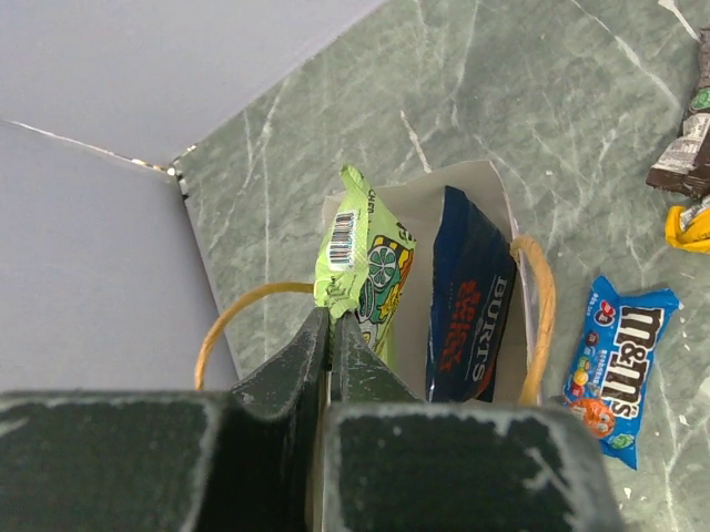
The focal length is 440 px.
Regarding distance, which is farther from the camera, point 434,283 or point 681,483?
point 681,483

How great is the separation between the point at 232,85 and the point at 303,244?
0.201 metres

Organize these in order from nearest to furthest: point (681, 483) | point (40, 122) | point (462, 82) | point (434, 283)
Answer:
point (434, 283), point (681, 483), point (462, 82), point (40, 122)

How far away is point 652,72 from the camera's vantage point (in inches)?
13.27

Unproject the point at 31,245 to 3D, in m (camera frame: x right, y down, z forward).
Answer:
(-0.286, -0.021, 0.381)

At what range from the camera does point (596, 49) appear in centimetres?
35.6

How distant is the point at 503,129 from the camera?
38.4 cm

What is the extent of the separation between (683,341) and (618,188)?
4.88 inches

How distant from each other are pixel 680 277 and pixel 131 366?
471 millimetres

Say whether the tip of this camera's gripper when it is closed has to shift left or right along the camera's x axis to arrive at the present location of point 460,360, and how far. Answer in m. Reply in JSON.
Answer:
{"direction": "right", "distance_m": 0.072}

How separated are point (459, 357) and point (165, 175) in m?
0.471

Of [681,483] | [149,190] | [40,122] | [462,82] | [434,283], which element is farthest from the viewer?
[149,190]

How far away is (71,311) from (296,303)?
0.679ft

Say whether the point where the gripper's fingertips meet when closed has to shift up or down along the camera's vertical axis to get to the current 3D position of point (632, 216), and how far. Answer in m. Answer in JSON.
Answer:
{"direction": "up", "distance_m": 0.059}

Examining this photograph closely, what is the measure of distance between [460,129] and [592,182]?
0.123m

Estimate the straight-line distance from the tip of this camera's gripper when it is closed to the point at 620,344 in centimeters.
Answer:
24.9

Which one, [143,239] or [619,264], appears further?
[143,239]

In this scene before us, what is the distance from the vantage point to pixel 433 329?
21.3 cm

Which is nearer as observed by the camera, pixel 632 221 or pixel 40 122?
pixel 632 221

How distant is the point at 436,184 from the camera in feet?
0.686

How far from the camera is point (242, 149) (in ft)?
1.685

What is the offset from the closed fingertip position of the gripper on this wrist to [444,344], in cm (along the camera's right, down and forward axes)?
(5.1, 2.5, 10.2)

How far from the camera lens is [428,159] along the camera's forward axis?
0.412m

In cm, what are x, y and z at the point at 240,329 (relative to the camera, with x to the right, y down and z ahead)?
(-12.9, 6.9, 49.3)

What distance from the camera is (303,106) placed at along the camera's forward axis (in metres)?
0.481

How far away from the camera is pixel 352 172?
164 millimetres

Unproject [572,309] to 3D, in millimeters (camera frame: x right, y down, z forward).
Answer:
(176, 33, 348)
